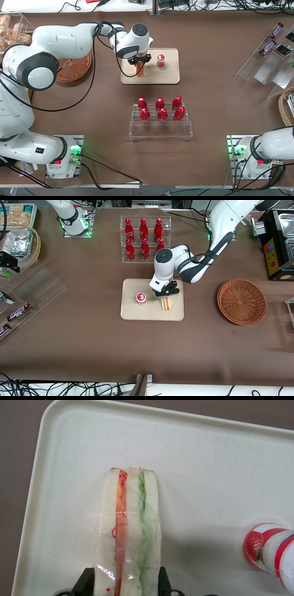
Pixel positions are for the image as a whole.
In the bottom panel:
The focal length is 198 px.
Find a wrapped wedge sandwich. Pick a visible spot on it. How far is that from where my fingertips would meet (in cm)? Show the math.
Where the fingertips would meet: at (123, 567), depth ≈ 16.3 cm
Wrapped wedge sandwich: at (129, 547), depth ≈ 13.7 cm
Ahead = object depth - fingertip depth = 13.7 - 16.3 = -2.6 cm
Right of the fingertips ≈ 0.7 cm
Down from the fingertips ≈ -2.3 cm
Total distance = sqrt(ahead^2 + right^2 + down^2) = sqrt((-2.6)^2 + 0.7^2 + (-2.3)^2) = 3.5 cm
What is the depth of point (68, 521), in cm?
21.7
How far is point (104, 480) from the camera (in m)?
0.214
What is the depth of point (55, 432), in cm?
21.4
